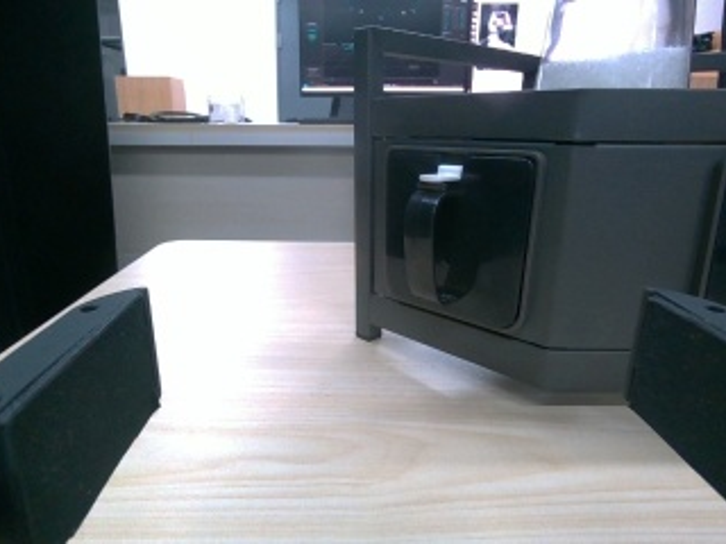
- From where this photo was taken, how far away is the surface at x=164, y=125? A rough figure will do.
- approximately 154 centimeters
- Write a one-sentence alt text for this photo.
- A dark grey storage unit stands on a light wood-grain table in an indoor workspace, with a monitor in the background.
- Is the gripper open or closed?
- It's open.
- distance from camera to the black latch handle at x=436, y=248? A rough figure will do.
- approximately 18 centimeters
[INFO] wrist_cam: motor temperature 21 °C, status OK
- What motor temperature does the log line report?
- 21 °C
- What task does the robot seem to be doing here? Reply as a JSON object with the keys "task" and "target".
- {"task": "probably reaching for a handle", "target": "black handle on the front of the dark grey unit"}
